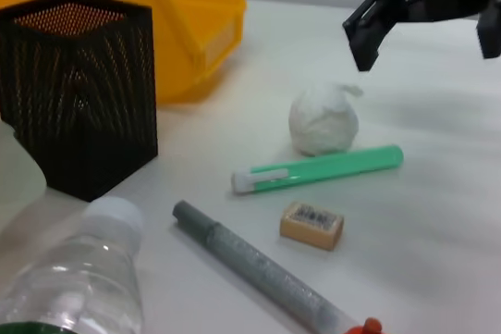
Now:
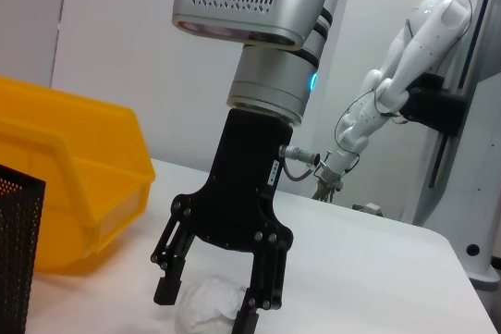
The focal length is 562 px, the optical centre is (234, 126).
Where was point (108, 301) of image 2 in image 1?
[223, 120]
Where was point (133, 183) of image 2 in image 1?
[226, 14]
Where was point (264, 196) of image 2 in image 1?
moved
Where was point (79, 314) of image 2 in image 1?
[200, 132]
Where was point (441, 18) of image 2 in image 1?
out of view
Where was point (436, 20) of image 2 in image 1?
out of view
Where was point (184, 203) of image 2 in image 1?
moved
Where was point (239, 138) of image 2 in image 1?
moved
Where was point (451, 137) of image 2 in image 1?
out of view
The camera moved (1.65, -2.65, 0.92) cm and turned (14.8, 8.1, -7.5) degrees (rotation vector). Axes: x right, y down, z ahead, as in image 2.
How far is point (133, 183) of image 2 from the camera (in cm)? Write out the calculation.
In image 1: (226, 14)
Lens distortion: small
Without the rotation = (226, 14) rotated by (-14.8, -8.1, 7.5) degrees = (152, 155)
Parallax in y = 155 - 183 = -28 px
Pixels from centre = 155 - 126 = 29 px
Depth = (focal length · move down - pixels from centre · move ahead) / parallax = (562 · (-2.65) - 29 · 0.92) / (-28) = (-1489.3 - 26.68) / (-28) = -1515.98 / (-28) = 54.1 cm
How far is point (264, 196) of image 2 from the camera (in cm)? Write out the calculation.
In image 1: it moved, so can't triangulate
Depth by eye ≈ 38.7 cm
